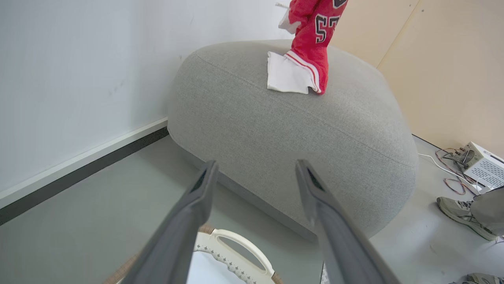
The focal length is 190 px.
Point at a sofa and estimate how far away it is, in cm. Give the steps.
Pixel: (275, 130)
Edge pixels: (190, 54), (408, 199)
Span in pixels = √((408 - 190)² + (199 - 54)²) = 262 px
Physical span ≈ 52.5 cm
Depth = focal length × physical span / span in pixels = 190 × 52.5 / 262 = 38.1 cm
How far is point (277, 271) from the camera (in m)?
0.437
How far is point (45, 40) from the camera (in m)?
0.277
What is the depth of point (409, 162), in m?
0.337
